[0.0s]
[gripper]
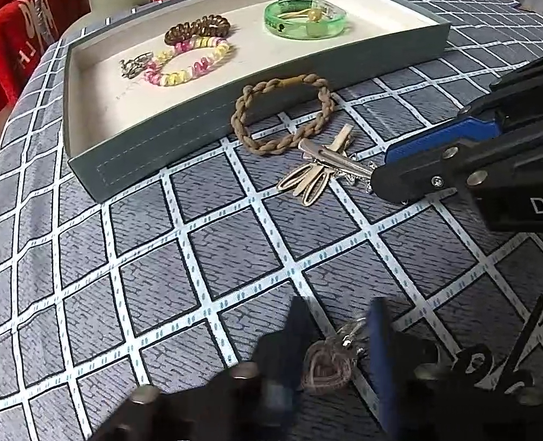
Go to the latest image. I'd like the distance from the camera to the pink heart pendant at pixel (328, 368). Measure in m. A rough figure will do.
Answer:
0.11
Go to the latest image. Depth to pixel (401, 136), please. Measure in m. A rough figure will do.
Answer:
0.18
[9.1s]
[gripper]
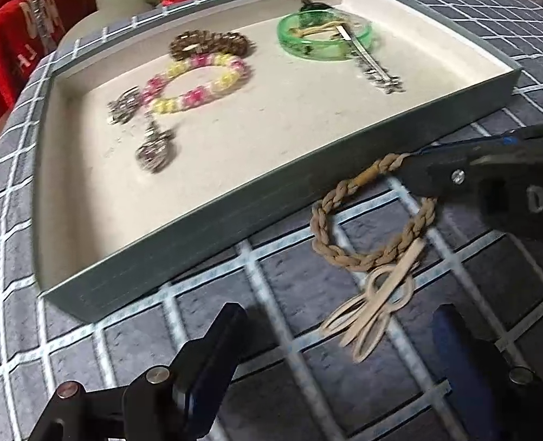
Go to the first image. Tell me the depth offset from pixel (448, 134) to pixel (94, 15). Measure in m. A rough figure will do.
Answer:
0.46
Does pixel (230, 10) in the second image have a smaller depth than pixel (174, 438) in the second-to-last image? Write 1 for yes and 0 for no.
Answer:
0
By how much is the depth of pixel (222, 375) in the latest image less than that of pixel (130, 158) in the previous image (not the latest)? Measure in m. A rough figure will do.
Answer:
0.07
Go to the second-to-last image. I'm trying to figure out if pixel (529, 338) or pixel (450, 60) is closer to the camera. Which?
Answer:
pixel (529, 338)
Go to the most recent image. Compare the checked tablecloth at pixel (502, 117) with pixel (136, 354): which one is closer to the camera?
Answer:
pixel (136, 354)
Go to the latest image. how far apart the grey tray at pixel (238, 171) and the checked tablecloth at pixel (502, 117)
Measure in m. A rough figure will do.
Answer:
0.18
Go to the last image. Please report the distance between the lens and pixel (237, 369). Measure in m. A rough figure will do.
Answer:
0.12
